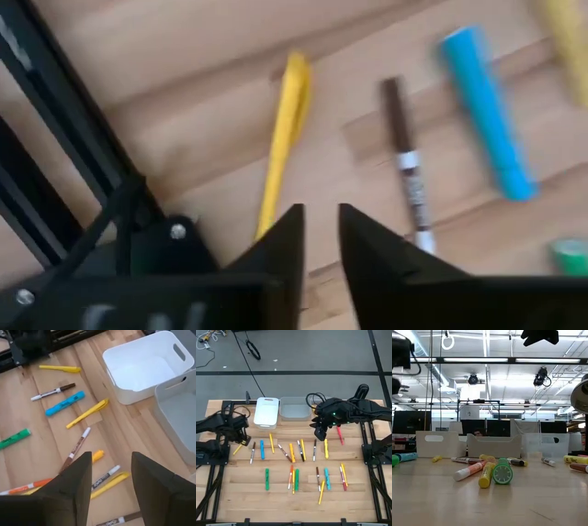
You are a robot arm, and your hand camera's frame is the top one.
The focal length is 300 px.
Q: to point at the yellow marker seen at (283, 141) how must the gripper move in left right and up down
Measure in millimeters. Digits only. Use signs: + is left and down.
A: 18, -9
Q: Report the distance the yellow marker seen at (283, 141) lies ahead of the fingertips along the gripper's heading. Measure in millimeters. Digits only.
A: 77
